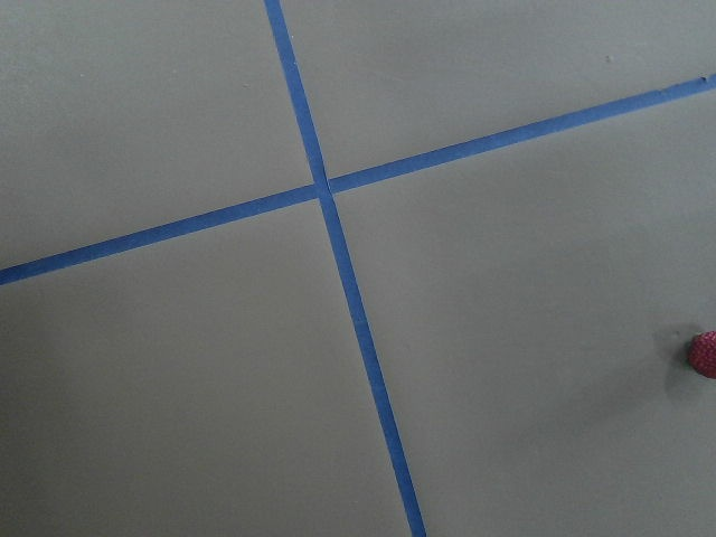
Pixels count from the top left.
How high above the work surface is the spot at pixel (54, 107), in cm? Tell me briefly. It's 0.0 cm up.
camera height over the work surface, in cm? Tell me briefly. The camera is at 34.8 cm.
